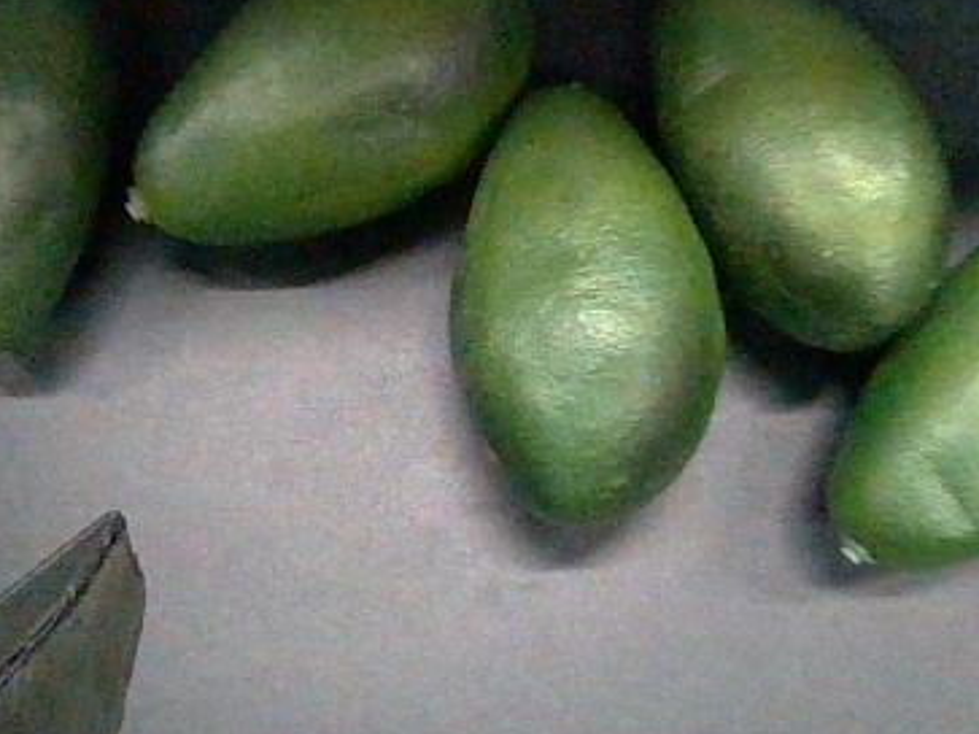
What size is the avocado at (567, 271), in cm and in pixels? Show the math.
Physical size ≈ 8.4 cm
Edges: (512, 118), (649, 499)
Size in the image = √((649 - 512)² + (499 - 118)²) = 405 px
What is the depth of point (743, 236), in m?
0.219
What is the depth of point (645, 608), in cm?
23.1
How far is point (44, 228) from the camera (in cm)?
21.9
